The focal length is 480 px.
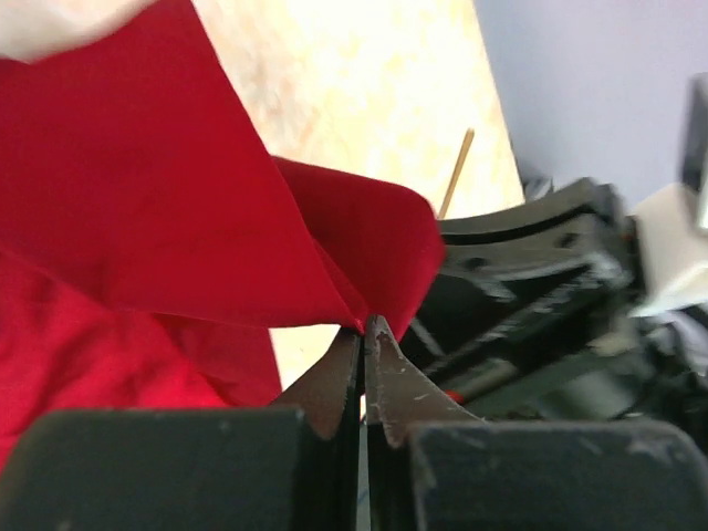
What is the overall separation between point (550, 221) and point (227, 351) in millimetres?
232

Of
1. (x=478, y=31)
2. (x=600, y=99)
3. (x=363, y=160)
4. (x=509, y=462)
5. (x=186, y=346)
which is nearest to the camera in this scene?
(x=509, y=462)

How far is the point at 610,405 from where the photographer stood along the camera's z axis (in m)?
0.18

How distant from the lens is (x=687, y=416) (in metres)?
0.18

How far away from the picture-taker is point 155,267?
20.7cm

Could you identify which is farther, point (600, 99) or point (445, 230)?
point (600, 99)

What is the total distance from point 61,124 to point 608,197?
8.73 inches

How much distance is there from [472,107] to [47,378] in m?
0.46

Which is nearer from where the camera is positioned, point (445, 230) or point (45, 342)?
point (445, 230)

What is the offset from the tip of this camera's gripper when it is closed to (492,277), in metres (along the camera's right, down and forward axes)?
(0.045, -0.015, 0.018)

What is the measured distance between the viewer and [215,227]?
19.7cm

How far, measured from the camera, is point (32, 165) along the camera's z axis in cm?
20.3

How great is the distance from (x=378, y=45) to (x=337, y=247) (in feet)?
0.95

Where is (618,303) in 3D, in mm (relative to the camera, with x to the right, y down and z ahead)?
(85, 12, 151)

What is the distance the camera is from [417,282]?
179 mm

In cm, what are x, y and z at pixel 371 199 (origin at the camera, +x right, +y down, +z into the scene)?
(0.7, -2.6, 19.2)

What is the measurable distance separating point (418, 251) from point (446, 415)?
107mm

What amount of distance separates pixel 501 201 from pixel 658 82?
206 mm

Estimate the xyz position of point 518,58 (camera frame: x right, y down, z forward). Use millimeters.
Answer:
(203, -256, 581)

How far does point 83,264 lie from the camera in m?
0.21

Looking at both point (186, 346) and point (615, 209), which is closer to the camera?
point (615, 209)

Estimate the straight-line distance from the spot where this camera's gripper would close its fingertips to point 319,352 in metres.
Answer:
0.27

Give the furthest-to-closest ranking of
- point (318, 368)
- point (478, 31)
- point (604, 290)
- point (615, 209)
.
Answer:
point (478, 31) > point (615, 209) > point (604, 290) > point (318, 368)

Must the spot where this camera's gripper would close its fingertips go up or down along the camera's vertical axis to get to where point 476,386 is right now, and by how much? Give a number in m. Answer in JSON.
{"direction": "down", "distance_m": 0.027}

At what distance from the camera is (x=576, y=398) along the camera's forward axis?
0.18 metres

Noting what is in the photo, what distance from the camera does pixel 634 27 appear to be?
1.592 feet

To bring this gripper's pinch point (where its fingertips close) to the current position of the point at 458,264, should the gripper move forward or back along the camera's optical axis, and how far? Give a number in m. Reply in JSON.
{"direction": "forward", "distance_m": 0.027}
